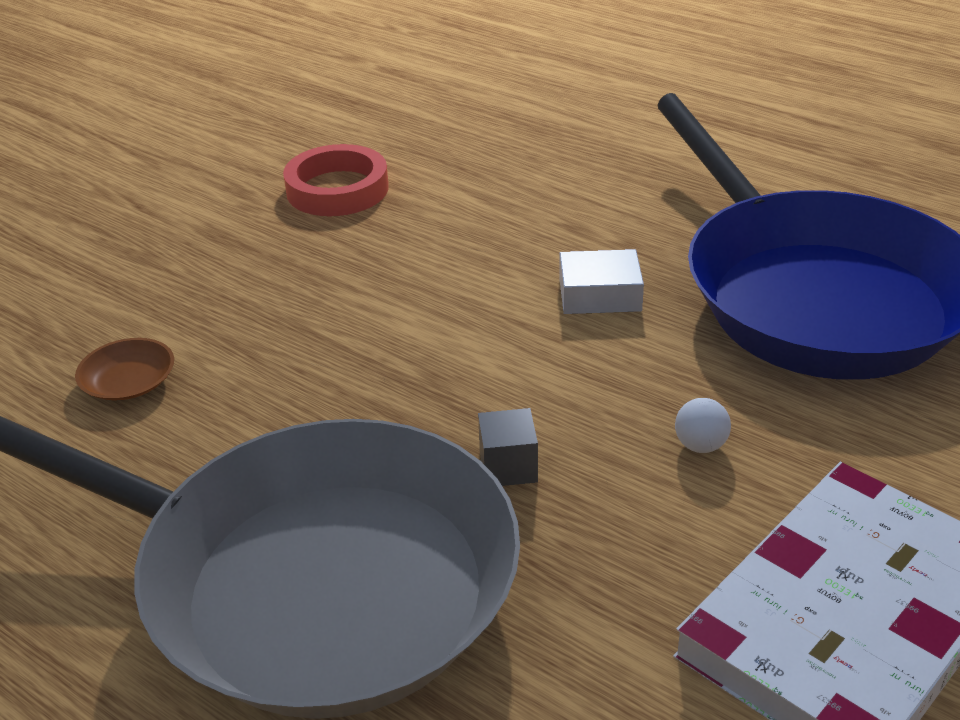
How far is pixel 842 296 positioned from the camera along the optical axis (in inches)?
39.16

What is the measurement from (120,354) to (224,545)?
0.800ft

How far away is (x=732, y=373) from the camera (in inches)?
36.41

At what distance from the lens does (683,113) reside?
1.13 meters

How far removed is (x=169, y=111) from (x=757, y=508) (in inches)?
33.29

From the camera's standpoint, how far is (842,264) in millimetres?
1033

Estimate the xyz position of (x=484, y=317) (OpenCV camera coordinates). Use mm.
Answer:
(4, -36, 995)

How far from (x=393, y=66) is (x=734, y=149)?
43.5 cm

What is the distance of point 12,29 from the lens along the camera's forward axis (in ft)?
5.04

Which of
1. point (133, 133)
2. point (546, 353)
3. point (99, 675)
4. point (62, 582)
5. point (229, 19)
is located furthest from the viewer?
point (229, 19)

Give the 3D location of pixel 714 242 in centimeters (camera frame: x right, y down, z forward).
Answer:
(20.5, -10.2, 102.1)

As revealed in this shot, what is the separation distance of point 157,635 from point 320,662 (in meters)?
0.10

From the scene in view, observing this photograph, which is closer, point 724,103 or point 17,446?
point 17,446

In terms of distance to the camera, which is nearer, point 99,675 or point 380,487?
point 99,675

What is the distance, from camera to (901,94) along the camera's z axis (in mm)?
1300

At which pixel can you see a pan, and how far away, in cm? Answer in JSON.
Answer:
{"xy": [312, 560], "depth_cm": 77.9}

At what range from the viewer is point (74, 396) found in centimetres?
93.0

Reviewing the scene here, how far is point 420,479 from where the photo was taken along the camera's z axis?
2.683ft
